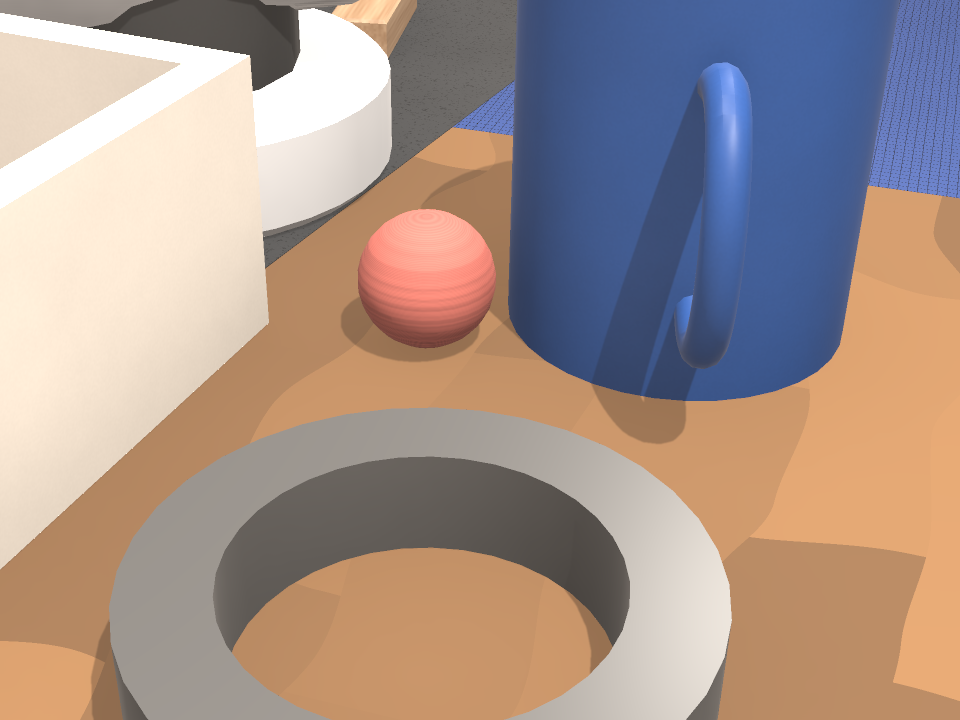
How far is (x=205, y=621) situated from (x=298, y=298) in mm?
160

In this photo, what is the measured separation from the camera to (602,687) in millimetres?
240

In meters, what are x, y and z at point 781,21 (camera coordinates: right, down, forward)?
(0.065, -0.073, 0.309)

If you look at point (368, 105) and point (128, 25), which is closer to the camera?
point (128, 25)

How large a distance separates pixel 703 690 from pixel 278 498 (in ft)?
0.305

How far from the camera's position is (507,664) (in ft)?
0.914

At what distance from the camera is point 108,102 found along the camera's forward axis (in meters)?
0.357

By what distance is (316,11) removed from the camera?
19.73 inches

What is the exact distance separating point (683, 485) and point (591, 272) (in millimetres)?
58

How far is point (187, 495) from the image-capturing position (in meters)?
0.283

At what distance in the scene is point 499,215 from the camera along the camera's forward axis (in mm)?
446

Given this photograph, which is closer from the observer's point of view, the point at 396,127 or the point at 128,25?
the point at 128,25

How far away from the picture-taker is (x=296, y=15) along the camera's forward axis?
1.497ft

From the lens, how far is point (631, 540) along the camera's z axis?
0.274 metres

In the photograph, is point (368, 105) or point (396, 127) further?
point (396, 127)

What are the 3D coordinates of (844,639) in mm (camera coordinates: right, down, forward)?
(73, 56, 286)

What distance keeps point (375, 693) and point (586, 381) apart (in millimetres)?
120

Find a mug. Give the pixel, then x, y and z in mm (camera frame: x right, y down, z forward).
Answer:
[645, 180], at (38, -41, 330)
